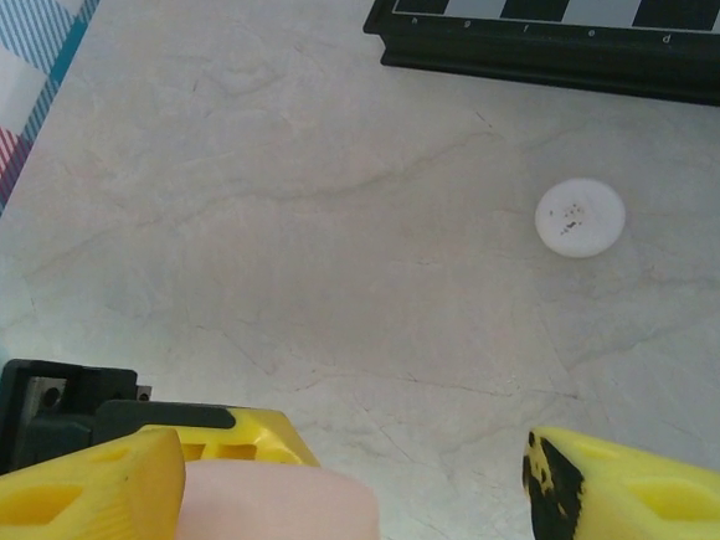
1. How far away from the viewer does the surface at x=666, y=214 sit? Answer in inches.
11.6 in.
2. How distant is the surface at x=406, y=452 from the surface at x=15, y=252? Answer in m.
The distance is about 0.485 m.
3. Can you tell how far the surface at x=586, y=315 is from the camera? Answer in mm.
Its depth is about 296 mm.
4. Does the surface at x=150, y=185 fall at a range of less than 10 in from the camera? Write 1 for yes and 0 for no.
0
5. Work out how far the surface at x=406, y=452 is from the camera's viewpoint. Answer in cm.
The surface at x=406, y=452 sits about 31.5 cm away.
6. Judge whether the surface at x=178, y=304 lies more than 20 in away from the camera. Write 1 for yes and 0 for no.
0
